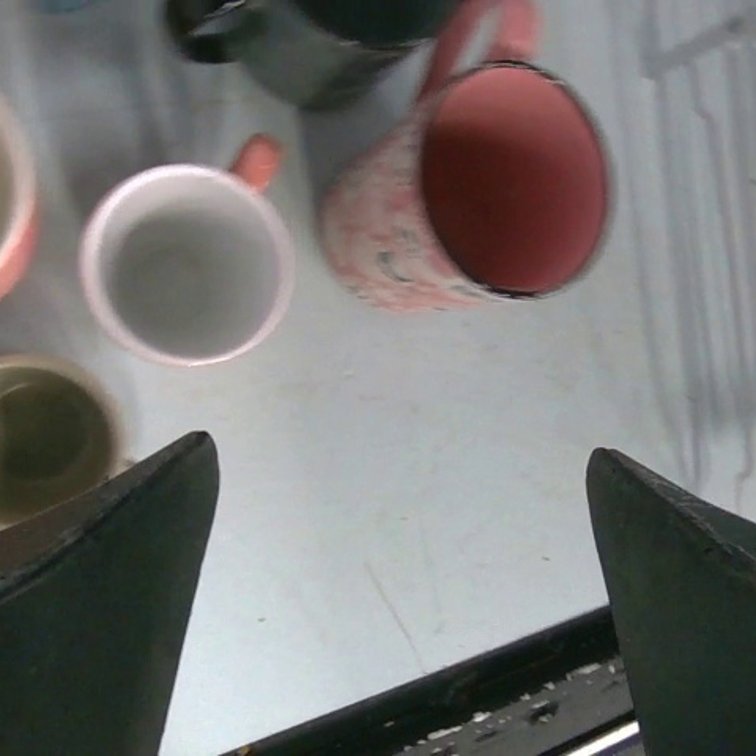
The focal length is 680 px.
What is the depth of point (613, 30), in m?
0.409
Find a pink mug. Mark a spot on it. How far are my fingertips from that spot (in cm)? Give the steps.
Where the fingertips would meet: pixel (401, 461), depth ≈ 14.9 cm
Pink mug: pixel (466, 208), depth ≈ 35.5 cm
Ahead = object depth - fingertip depth = 35.5 - 14.9 = 20.6 cm
Right of the fingertips ≈ 3.2 cm
Down from the fingertips ≈ -10.8 cm
Distance = √(ahead² + right² + down²) = √(20.6² + 3.2² + (-10.8)²) = 23.5 cm
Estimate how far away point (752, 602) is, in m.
0.078
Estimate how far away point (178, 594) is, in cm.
12.4
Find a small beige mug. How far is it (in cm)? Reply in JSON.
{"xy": [22, 426], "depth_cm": 28.1}
